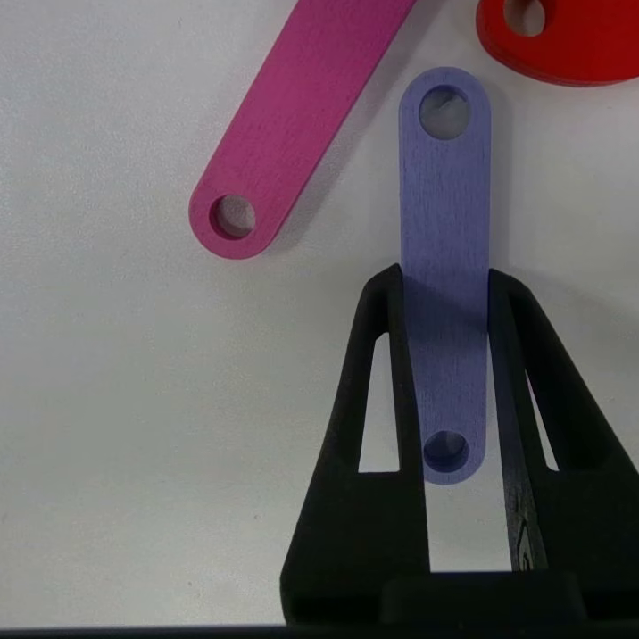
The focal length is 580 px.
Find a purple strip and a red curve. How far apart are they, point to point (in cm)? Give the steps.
Purple strip: pixel (444, 174), depth ≈ 9.9 cm
Red curve: pixel (607, 37), depth ≈ 9.3 cm
Difference in the image plane ≈ 3.3 cm
Depth difference = 9.9 - 9.3 = 0.6 cm
Total distance = √(difference in the image plane² + depth difference²) = √(3.3² + 0.6²) = 3.4 cm
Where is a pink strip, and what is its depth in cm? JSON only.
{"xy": [294, 122], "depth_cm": 9.4}
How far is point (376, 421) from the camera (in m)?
0.117
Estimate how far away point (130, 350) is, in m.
0.112
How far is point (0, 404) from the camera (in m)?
0.116
